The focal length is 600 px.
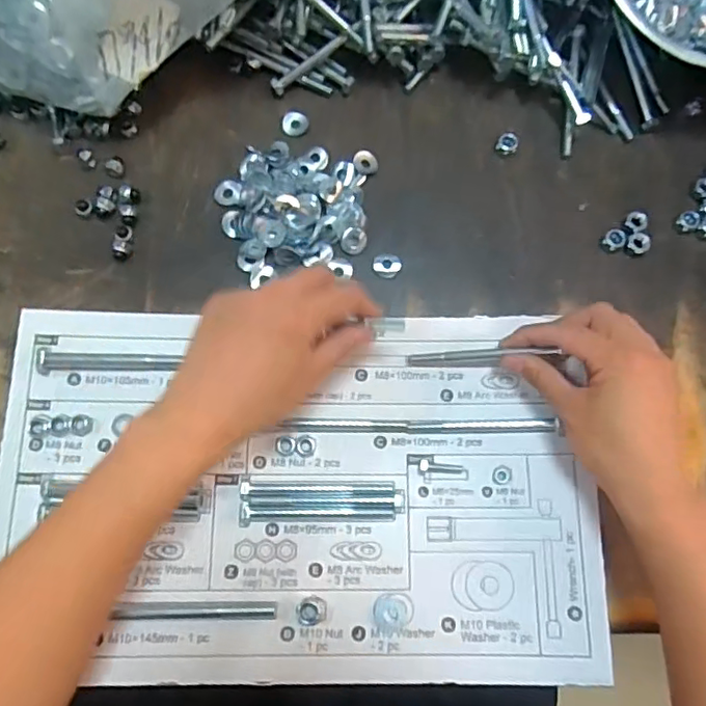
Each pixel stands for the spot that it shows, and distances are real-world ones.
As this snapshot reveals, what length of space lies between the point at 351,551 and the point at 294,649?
0.069 metres

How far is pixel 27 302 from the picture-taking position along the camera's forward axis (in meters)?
0.438

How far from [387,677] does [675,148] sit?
0.450 meters

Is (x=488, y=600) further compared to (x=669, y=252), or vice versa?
(x=669, y=252)

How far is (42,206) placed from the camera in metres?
0.456

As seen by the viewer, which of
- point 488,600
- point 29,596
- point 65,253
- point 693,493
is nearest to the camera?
point 29,596

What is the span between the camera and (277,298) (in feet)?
1.079

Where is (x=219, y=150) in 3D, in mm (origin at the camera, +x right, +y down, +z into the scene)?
(-104, -158, 469)

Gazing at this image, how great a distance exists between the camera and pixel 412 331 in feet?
1.419

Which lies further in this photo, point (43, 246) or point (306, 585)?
point (43, 246)

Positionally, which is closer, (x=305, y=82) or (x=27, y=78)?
(x=27, y=78)

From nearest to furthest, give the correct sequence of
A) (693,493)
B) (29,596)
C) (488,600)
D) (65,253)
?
(29,596) → (693,493) → (488,600) → (65,253)

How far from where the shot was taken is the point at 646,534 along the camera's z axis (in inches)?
13.80

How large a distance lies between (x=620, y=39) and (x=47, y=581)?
1.802 feet

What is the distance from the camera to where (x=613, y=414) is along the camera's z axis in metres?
0.356

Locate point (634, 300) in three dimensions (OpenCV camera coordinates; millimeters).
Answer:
(211, -39, 451)

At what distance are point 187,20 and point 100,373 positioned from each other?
0.828ft

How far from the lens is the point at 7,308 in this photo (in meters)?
0.435

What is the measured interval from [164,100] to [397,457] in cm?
33.2

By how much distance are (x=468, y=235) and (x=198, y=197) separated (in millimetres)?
208

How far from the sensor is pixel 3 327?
0.432 meters

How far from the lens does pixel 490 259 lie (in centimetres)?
45.6

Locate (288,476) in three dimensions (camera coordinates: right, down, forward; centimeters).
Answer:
(-4.4, 8.4, 40.9)
